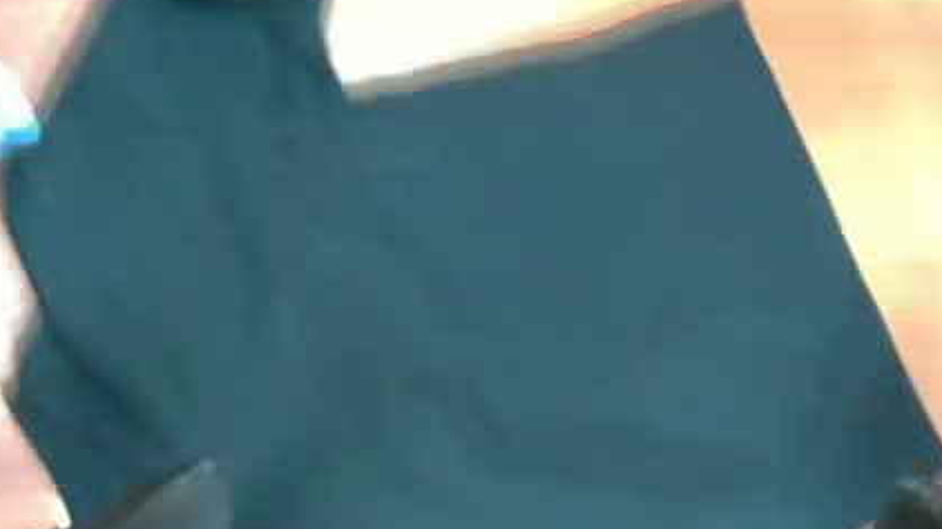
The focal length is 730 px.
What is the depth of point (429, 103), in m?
0.516
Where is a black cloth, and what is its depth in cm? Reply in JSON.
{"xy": [474, 300], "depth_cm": 49.5}
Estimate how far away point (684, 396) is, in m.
0.544
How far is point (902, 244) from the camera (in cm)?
68.4
